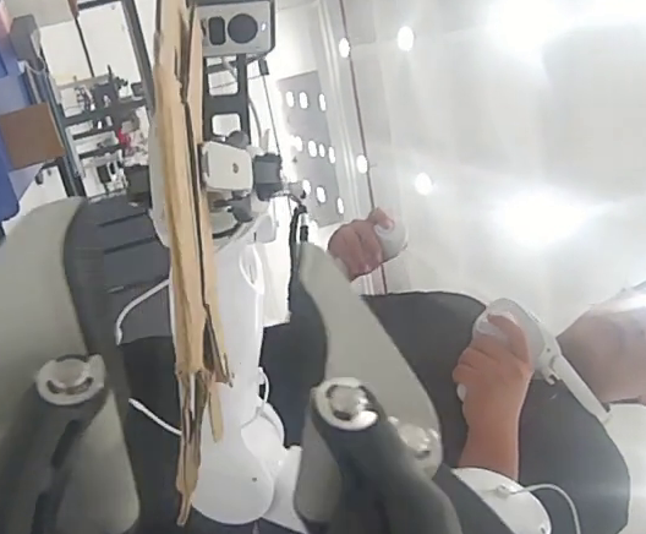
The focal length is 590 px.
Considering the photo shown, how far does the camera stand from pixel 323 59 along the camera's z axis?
798.5 centimetres

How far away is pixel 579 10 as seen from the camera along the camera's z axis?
5930mm

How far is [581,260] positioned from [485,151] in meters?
1.577

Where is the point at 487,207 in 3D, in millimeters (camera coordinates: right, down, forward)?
(1872, -685, 7162)

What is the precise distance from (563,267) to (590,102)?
169.3 centimetres

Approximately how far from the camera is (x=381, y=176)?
326.49 inches

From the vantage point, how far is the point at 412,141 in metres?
7.763

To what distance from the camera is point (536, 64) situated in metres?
6.356

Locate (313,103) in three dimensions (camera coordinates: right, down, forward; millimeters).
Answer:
(-123, -2183, 7931)

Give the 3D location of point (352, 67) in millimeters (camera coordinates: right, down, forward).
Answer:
(407, -2731, 8222)

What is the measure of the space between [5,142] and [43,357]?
828 mm

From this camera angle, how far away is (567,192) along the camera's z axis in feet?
21.069

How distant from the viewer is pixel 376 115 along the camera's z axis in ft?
26.761

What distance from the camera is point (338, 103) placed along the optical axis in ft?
26.362

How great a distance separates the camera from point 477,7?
22.132 feet
